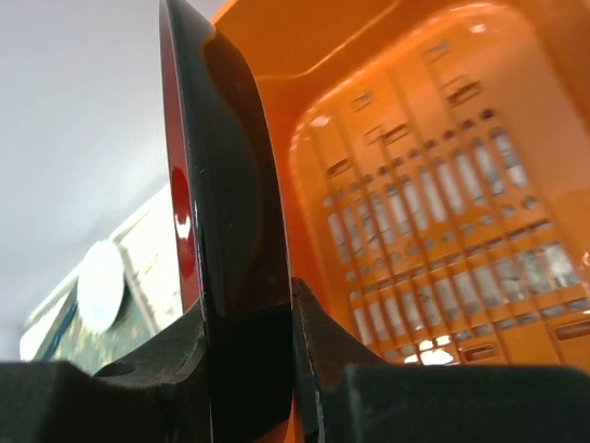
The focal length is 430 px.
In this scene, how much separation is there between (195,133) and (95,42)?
36.5 centimetres

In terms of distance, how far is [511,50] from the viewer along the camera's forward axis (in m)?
0.330

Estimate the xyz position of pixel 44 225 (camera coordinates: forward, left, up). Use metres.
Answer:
(0.638, 0.386, -0.007)

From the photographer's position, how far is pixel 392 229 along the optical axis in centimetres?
37.8

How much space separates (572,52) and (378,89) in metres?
0.164

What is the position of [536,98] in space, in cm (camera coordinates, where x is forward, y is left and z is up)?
(31.6, -17.5, 9.0)

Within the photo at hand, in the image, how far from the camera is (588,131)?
0.292 metres

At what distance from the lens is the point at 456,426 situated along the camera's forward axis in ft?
0.102

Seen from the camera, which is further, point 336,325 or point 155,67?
point 155,67

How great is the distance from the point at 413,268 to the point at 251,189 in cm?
27.7

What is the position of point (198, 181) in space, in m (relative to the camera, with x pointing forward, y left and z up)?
(0.102, 0.023, 0.010)

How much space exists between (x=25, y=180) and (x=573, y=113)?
0.586 meters

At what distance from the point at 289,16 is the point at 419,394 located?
0.349 metres

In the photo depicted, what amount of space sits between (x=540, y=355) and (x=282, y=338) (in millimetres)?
259

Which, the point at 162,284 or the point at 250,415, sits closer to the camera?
the point at 250,415

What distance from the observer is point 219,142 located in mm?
108

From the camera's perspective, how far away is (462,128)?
0.349 metres

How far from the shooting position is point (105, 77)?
434 millimetres

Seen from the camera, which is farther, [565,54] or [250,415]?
[565,54]

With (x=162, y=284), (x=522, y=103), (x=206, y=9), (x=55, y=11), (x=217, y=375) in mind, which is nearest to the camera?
(x=217, y=375)

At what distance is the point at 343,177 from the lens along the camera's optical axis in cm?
41.4

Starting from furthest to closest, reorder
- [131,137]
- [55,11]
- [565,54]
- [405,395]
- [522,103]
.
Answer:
[131,137]
[55,11]
[522,103]
[565,54]
[405,395]

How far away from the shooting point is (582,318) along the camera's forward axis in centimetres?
28.2
